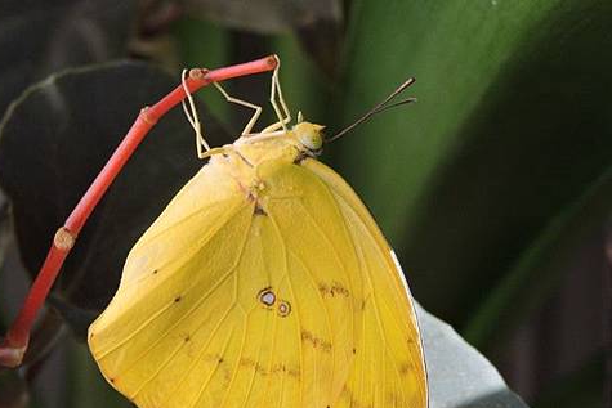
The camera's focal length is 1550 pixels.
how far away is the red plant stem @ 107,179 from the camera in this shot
Approx. 14.7 cm
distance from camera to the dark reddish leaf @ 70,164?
Approx. 18.0 cm
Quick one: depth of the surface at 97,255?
Approx. 18.2 cm
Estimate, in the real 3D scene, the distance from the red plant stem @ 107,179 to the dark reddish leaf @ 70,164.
Approx. 3.4 cm
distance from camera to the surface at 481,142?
Approx. 19.4 cm
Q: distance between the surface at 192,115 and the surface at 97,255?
Approx. 2.0 cm
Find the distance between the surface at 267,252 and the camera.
Approx. 17.2 cm
